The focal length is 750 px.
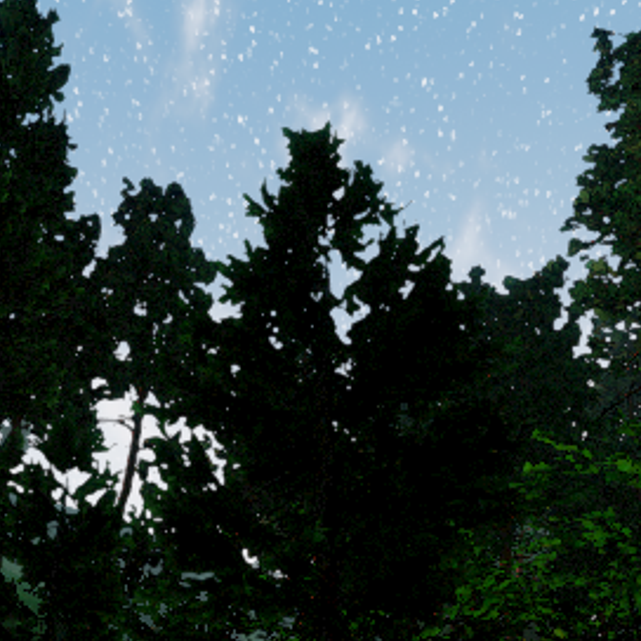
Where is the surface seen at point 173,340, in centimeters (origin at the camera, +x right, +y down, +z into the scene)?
(-878, 116, 4455)

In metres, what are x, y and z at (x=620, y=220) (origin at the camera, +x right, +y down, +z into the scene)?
(18.71, -5.68, 57.94)

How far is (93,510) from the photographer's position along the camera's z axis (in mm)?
16476

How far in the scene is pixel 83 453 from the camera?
18.0 meters

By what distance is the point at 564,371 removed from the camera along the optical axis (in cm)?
6065

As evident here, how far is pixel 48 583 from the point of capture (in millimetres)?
16575

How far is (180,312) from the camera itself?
44663 mm

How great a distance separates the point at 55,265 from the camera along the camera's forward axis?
35.2 meters

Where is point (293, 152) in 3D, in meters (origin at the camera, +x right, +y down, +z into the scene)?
(-0.45, -1.99, 10.18)

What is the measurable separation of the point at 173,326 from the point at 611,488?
35.6 m

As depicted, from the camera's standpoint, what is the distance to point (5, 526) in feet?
57.2

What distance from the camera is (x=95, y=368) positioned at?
4004 cm

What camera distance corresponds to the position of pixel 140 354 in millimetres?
40726

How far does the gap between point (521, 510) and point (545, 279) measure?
6045 centimetres

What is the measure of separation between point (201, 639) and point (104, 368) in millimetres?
34085
